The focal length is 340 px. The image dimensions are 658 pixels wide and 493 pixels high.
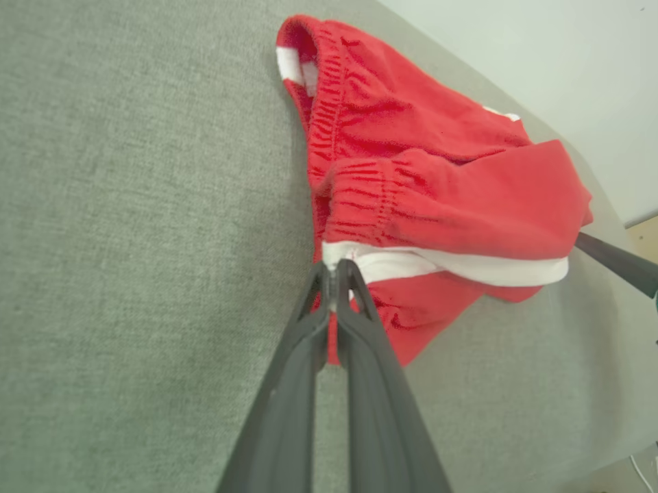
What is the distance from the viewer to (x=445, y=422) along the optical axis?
177 millimetres

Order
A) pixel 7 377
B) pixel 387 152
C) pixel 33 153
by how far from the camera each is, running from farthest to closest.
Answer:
pixel 387 152 > pixel 33 153 > pixel 7 377

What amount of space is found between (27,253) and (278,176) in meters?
0.102

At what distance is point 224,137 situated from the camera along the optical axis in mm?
157

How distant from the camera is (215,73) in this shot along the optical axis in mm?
169

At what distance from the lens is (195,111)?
15.3cm

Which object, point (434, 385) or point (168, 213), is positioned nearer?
point (168, 213)

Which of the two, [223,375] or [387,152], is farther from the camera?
[387,152]

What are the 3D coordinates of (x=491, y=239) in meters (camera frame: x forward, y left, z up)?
(0.166, -0.082, 0.003)

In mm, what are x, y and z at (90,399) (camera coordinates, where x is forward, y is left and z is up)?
(101, 76, -49)

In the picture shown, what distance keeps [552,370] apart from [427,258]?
176mm

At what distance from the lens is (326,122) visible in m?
0.177

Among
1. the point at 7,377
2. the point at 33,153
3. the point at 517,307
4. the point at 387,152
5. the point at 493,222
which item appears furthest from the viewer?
the point at 517,307

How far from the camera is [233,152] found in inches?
6.15

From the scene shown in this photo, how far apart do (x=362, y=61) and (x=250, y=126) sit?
0.252 feet

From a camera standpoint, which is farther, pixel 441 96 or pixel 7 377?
pixel 441 96

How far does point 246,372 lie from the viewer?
128 mm

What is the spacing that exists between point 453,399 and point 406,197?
122mm

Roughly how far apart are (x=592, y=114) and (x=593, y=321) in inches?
26.60

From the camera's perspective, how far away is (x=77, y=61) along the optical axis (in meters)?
0.133

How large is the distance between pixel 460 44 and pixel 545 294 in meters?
0.520

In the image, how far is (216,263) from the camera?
0.135 metres

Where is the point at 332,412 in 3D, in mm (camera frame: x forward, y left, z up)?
(142, -2, -73)
